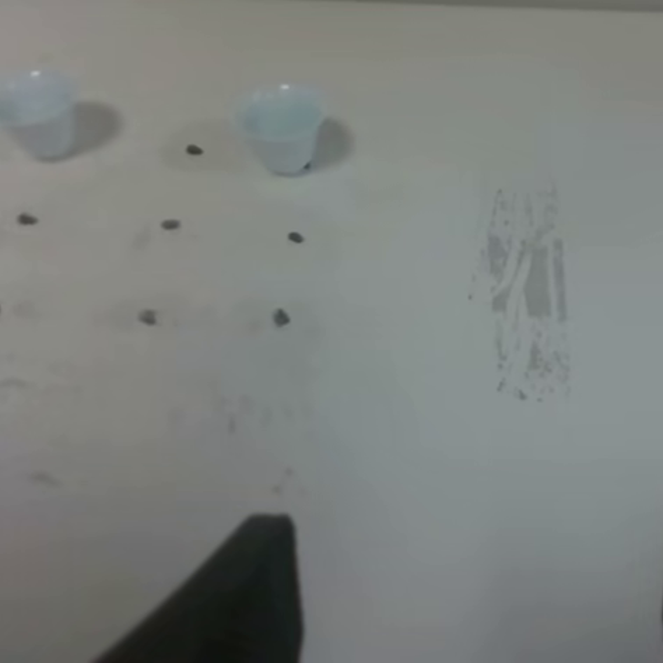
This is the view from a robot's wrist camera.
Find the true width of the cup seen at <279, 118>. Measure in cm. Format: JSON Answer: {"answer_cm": 5.2}
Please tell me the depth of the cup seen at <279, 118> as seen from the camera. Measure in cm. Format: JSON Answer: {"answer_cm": 54.7}
